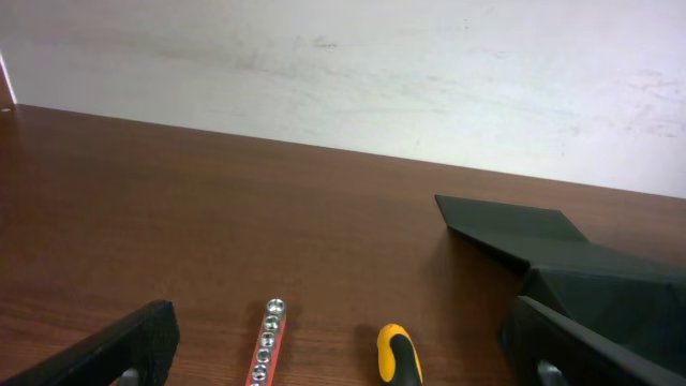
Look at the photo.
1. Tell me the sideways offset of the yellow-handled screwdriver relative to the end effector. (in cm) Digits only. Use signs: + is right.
+3.9
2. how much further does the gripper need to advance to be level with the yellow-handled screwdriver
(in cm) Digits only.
9.6
